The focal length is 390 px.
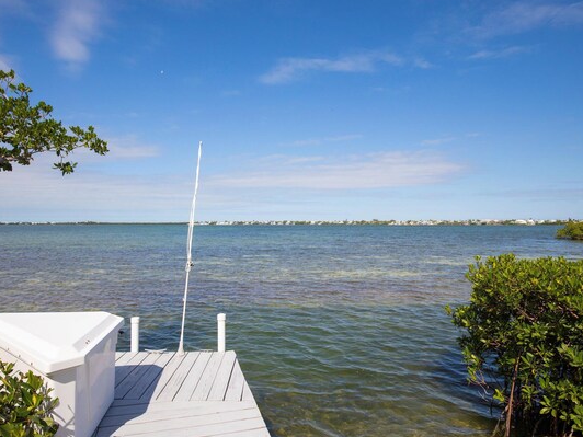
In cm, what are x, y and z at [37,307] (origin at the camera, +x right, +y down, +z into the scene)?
(-1275, 447, 1952)

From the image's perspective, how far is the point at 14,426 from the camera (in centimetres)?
302

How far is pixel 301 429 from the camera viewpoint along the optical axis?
7.83 metres

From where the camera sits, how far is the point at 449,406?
881 cm

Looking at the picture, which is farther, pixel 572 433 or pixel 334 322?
pixel 334 322

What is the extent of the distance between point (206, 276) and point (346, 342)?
19.0m

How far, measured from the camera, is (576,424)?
521 cm

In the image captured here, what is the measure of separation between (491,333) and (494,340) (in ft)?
0.88

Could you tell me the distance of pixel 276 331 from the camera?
14877 millimetres

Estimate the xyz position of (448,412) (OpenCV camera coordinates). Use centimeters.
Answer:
(348, 429, 855)

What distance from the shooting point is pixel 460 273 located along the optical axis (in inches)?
1224

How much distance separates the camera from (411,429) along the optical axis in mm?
7836

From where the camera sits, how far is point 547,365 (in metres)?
5.68

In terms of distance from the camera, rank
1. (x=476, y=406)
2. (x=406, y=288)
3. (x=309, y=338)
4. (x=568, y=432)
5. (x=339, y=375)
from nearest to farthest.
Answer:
(x=568, y=432) → (x=476, y=406) → (x=339, y=375) → (x=309, y=338) → (x=406, y=288)

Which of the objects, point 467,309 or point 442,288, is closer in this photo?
point 467,309

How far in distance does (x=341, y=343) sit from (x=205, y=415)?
785 cm

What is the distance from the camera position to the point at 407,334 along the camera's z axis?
14.4 metres

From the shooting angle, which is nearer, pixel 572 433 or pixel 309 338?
pixel 572 433

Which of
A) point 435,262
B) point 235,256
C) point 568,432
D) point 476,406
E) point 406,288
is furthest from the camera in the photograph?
point 235,256

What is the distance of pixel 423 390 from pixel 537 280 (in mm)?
5074

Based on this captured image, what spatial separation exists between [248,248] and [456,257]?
111 feet

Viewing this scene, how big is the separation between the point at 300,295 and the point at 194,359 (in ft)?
43.9

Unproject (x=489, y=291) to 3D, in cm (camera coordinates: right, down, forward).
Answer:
(340, 127, 664)
